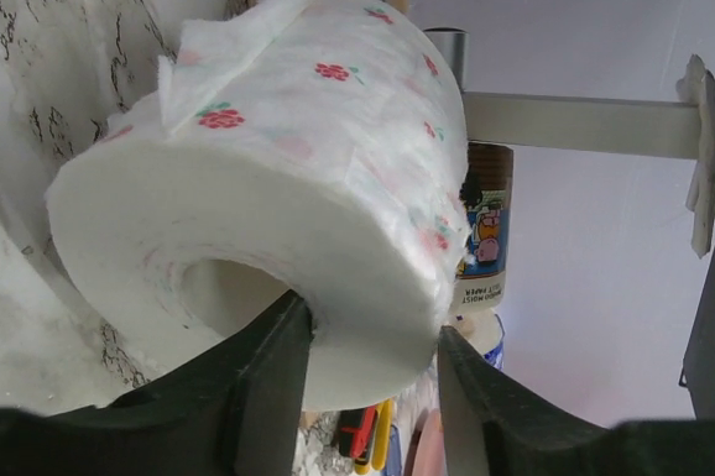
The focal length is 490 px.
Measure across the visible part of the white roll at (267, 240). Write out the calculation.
Real size ≈ 15.2 cm
Edges: (160, 364), (434, 49)
Size in pixels = √((434 − 160)² + (364 − 49)²) = 417 px
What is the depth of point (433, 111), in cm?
16.0
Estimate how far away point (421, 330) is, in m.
0.133
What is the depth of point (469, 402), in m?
0.087
